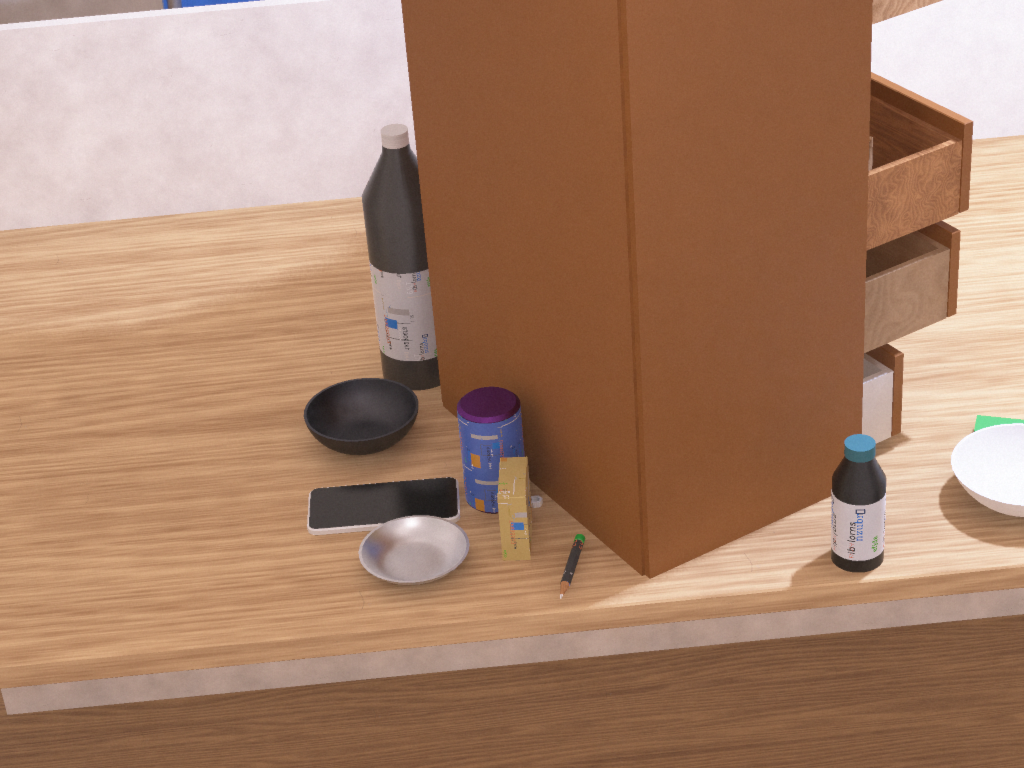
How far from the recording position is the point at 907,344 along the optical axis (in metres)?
2.453

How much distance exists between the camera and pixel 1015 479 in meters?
2.209

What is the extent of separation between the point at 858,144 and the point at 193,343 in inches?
36.32

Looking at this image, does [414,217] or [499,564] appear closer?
[499,564]

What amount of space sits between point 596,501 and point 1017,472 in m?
0.450

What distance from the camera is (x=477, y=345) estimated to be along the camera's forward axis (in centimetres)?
227.2

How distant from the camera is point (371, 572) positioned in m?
2.123

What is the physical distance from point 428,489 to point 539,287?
0.943ft

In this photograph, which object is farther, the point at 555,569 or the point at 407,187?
the point at 407,187

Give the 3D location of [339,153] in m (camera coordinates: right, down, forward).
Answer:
(-0.230, -0.308, 2.824)

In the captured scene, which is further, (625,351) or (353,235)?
(353,235)

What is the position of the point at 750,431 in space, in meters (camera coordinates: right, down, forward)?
(0.237, 0.047, 2.102)

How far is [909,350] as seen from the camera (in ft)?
8.011

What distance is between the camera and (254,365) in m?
2.512

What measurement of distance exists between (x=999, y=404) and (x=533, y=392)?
535 mm

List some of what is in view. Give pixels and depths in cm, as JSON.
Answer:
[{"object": "can", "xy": [488, 441], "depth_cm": 217.3}, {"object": "bottle", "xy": [400, 264], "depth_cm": 235.2}]

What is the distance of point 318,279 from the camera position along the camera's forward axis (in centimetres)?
267.7

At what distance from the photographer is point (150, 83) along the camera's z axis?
2751mm
